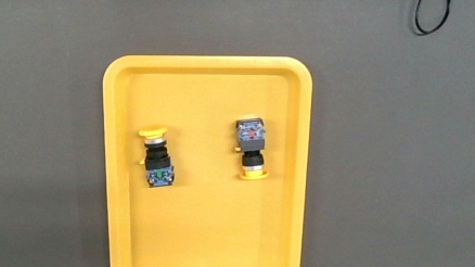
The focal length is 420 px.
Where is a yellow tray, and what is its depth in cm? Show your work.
Pixel: (214, 233)
Edges: (106, 175), (304, 178)
Span in the image = √((304 - 106)² + (178 - 175)²) = 198 px
Real span ≈ 26.4 cm
Depth = focal length · real span / span in the image = 420 · 26.4 / 198 = 56.0 cm
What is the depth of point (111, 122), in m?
0.545
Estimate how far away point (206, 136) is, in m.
0.573
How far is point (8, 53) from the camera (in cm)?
55.9
